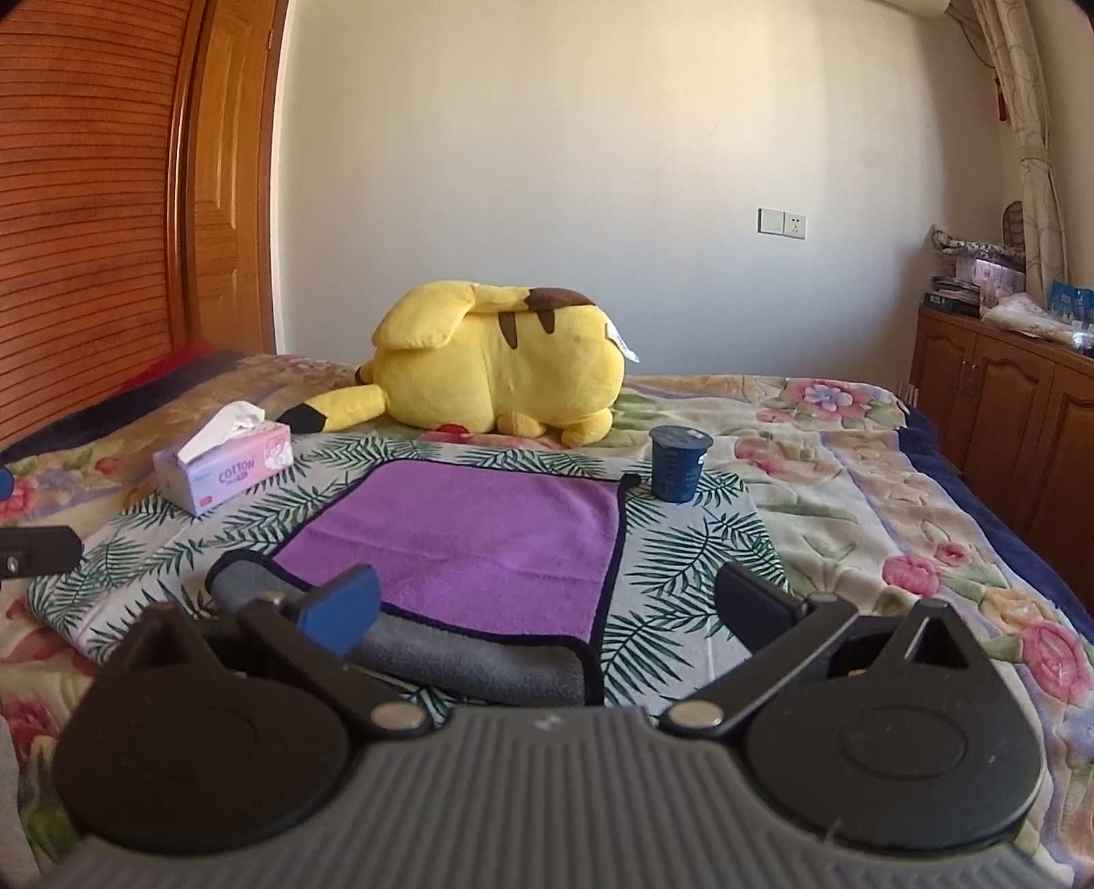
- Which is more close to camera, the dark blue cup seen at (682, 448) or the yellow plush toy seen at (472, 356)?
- The dark blue cup.
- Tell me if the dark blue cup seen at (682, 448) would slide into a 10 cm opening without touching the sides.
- Yes.
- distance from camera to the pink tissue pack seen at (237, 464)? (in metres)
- About 0.469 m.
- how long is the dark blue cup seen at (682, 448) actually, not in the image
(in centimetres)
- About 8.0 cm.
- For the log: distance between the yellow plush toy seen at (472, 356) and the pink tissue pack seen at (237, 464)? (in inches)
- About 14.1 in.
